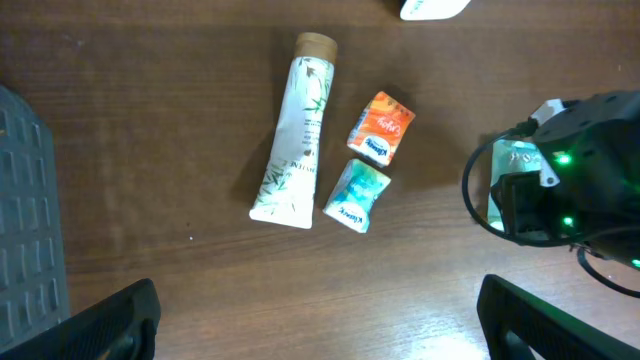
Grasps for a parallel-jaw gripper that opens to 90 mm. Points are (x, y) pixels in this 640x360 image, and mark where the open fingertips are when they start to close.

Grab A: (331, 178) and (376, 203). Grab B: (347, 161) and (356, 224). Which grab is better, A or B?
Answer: A

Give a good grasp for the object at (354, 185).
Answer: [[328, 180], [374, 207]]

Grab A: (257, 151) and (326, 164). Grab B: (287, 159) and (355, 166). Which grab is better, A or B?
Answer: A

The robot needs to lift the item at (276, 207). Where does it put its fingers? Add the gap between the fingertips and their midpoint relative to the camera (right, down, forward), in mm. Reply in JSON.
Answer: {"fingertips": [[267, 125], [324, 139]], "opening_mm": 67, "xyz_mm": [-28, -55, 371]}

